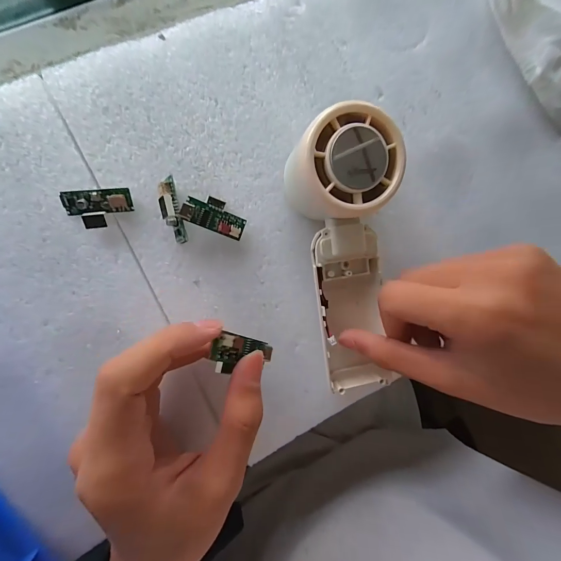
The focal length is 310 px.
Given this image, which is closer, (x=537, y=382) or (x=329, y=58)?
(x=537, y=382)

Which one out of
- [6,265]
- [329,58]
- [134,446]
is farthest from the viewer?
[329,58]

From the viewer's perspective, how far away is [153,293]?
19.0 cm

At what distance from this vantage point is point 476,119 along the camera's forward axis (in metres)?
0.23

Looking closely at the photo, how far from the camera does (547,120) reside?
0.24 m

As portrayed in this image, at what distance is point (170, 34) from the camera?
0.636 ft

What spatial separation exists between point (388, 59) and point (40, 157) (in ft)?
0.79

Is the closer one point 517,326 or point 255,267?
point 517,326

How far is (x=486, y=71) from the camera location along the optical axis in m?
0.23

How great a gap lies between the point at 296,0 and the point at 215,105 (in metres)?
0.09

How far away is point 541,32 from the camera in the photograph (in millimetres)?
222

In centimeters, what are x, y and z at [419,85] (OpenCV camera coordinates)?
(10.2, -14.3, 22.4)

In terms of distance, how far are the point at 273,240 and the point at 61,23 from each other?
0.21 meters

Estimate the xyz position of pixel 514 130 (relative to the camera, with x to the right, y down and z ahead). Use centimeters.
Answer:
(18.0, -11.5, 23.4)

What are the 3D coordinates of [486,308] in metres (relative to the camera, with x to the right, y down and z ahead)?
(0.085, 0.011, 0.126)

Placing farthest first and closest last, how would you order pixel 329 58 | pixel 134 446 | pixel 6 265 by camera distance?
pixel 329 58
pixel 6 265
pixel 134 446

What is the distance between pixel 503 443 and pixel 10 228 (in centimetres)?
72.2

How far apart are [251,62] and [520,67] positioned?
0.671 feet

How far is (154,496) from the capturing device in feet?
0.41

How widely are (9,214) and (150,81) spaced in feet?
0.38

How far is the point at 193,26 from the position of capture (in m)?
0.20

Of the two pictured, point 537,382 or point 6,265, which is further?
point 6,265

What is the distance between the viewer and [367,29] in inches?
8.57
